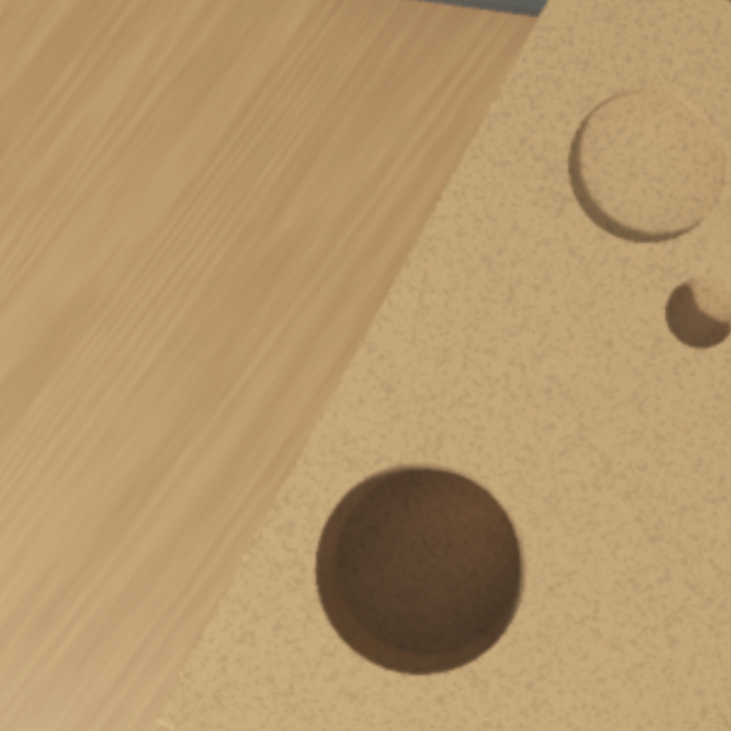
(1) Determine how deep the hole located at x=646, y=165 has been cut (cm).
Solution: 0.3
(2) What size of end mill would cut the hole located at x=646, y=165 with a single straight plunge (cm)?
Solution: 3.2
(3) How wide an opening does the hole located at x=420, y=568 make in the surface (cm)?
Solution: 4.2
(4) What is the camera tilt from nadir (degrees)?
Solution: 9
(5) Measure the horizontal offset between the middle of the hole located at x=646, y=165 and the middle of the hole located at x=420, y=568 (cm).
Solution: 9.2
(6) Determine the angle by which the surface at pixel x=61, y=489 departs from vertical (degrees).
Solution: 90
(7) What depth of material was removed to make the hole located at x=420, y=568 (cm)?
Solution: 3.8
